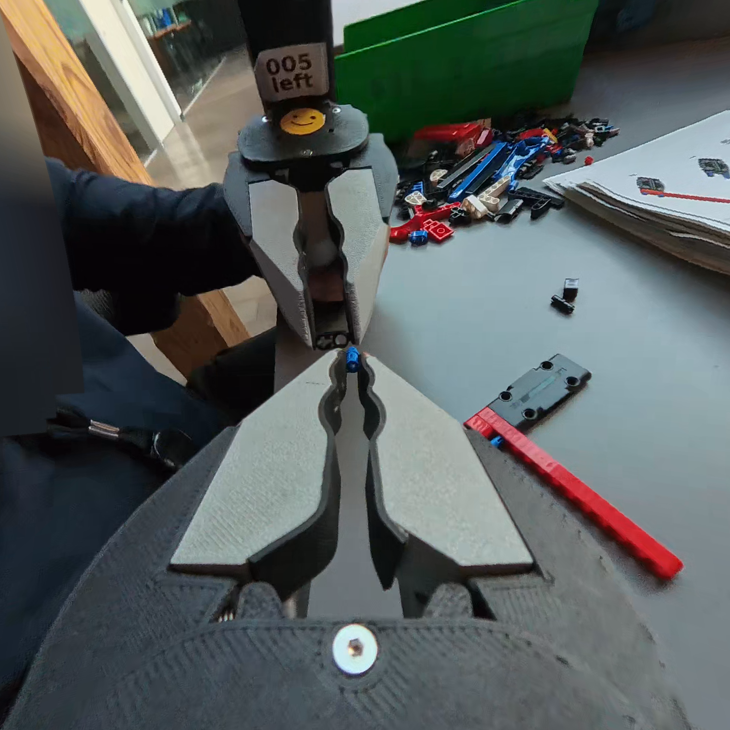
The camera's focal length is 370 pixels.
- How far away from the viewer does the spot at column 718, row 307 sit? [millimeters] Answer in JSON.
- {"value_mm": 232}
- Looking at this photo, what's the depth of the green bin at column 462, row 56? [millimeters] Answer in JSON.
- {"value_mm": 444}
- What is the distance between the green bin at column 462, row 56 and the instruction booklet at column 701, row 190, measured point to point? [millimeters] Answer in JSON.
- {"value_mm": 298}
